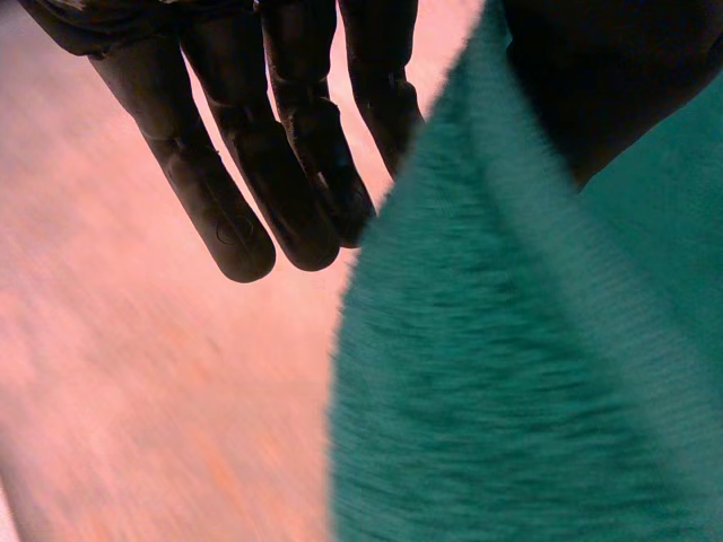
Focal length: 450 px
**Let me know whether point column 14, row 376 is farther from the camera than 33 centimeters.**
Yes

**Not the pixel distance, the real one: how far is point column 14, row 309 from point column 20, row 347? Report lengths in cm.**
6.4 centimeters

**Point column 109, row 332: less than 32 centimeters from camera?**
No

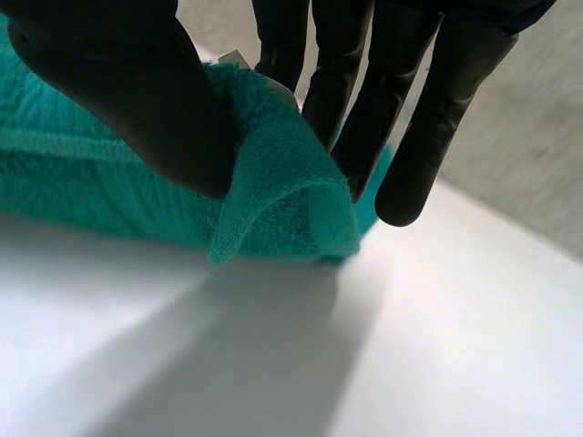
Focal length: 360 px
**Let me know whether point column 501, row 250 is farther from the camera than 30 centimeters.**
Yes

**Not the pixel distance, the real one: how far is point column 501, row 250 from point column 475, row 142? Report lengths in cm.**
18.2 centimeters

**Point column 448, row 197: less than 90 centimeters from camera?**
Yes

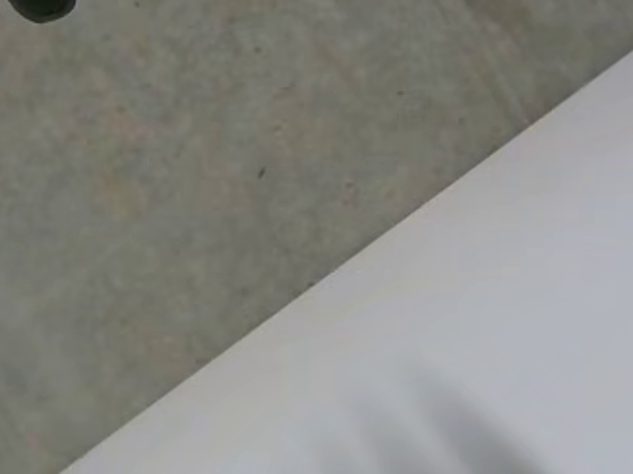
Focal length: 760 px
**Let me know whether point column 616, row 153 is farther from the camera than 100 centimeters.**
No

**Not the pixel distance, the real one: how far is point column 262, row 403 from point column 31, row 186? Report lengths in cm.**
24.1 centimeters

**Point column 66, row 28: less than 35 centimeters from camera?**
No

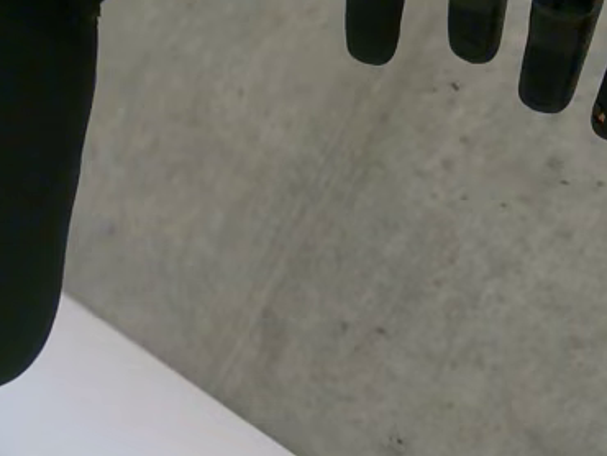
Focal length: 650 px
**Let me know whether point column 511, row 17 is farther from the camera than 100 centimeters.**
No

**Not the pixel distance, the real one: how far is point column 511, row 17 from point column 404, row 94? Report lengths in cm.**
12.8 centimeters

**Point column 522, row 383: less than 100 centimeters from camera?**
Yes

